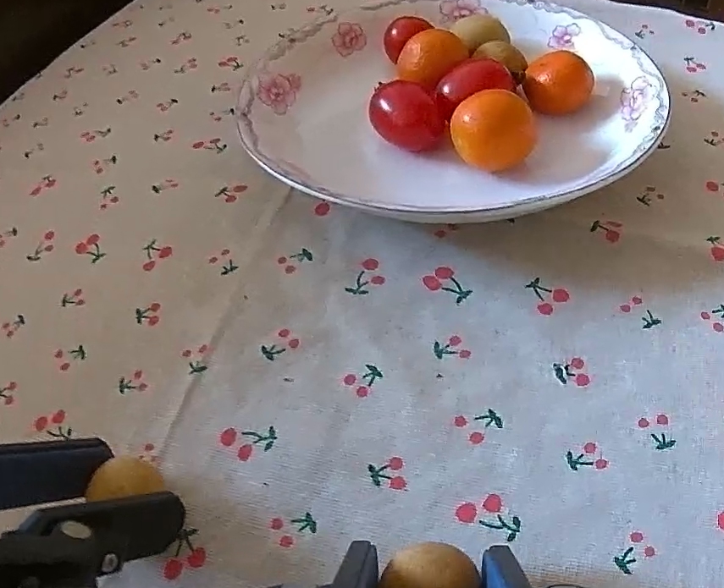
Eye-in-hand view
**I'm trying to figure out if the surface at x=576, y=49 or the surface at x=395, y=266 is closer to the camera. Which?**
the surface at x=395, y=266

**The surface at x=395, y=266 to the surface at x=142, y=189, how far?**
0.136 metres

**Does the camera see the surface at x=142, y=189 from a shorter distance than the surface at x=168, y=317? Write 1 for yes and 0 for no.**
0

**whats closer to the camera the surface at x=458, y=17 or the surface at x=24, y=345**
the surface at x=24, y=345

**What distance separates the surface at x=191, y=20 from the camera?**
0.416 metres

